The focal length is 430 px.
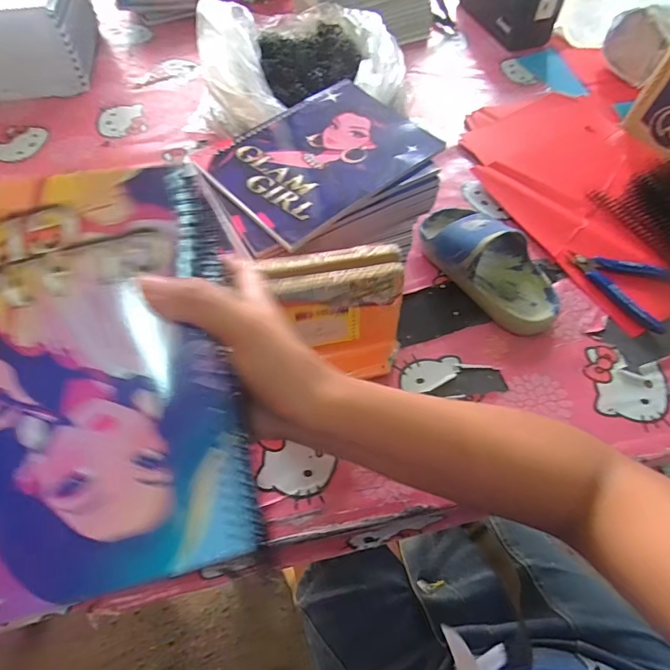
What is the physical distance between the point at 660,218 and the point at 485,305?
0.860 feet

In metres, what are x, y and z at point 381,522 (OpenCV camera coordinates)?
(0.038, 0.154, 0.348)

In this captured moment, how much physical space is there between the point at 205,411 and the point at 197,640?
3.566 feet

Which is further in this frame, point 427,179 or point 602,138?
point 602,138

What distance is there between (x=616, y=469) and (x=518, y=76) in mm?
683

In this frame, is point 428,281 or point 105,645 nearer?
point 428,281

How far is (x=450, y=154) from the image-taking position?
1.925 ft

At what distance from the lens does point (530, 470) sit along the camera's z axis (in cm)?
25.6

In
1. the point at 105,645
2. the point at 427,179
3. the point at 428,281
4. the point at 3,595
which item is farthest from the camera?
the point at 105,645

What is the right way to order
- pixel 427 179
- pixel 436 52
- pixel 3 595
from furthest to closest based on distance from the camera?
pixel 436 52, pixel 427 179, pixel 3 595

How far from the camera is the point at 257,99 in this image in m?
0.527

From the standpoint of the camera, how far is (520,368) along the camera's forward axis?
41.8cm

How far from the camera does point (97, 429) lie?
0.198 m

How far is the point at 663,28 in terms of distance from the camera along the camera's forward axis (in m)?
0.601

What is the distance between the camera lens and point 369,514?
1.155ft

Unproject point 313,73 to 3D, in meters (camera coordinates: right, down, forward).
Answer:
(-0.028, -0.339, 0.550)

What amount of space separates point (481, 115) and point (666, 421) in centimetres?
46.4

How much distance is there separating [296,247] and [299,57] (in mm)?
368

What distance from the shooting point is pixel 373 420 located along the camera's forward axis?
0.780 ft

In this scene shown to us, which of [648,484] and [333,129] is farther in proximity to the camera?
[333,129]

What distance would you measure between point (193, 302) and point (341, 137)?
292mm

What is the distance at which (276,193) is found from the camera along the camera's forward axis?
384 mm

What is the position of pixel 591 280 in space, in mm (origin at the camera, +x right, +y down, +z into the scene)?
(282, -60, 468)
